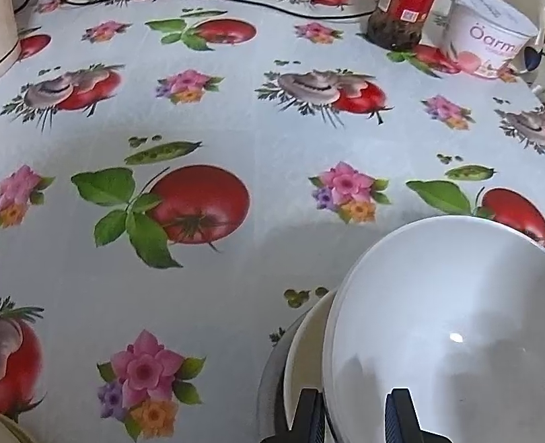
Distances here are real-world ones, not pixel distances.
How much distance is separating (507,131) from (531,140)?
3.2 centimetres

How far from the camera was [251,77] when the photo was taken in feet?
1.196

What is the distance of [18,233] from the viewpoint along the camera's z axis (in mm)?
243

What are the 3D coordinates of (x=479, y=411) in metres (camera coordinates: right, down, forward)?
(0.081, 0.074, 0.136)

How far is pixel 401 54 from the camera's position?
0.435 meters

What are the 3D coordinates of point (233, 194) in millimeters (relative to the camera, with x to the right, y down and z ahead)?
(-26, -18, 274)

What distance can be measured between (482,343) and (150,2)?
0.529m

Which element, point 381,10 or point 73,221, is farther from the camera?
point 381,10

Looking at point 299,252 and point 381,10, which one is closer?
point 299,252

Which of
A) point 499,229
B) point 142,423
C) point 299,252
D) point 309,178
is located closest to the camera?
point 499,229

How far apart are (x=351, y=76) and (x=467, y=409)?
12.98 inches

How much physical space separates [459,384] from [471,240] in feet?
0.193

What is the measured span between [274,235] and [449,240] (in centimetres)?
13.1

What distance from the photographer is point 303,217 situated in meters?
0.267

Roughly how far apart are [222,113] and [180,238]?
0.407 feet

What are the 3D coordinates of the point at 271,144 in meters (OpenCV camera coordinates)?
(-0.002, -0.058, 0.308)

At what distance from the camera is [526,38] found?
379 mm

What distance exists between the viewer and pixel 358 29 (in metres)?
0.462

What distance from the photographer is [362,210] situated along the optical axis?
0.277 m

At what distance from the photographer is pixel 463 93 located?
40.3 cm

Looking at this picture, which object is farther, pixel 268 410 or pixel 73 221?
pixel 73 221

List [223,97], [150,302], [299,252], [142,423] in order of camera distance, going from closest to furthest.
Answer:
[142,423] < [150,302] < [299,252] < [223,97]

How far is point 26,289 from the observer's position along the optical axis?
0.722ft
